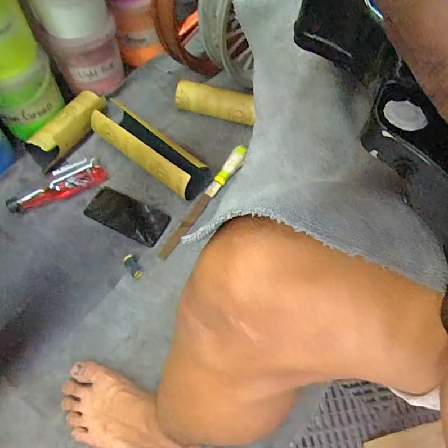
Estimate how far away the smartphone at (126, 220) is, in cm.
72.3
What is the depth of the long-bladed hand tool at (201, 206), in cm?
73.0
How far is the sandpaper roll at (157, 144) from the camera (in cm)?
75.3
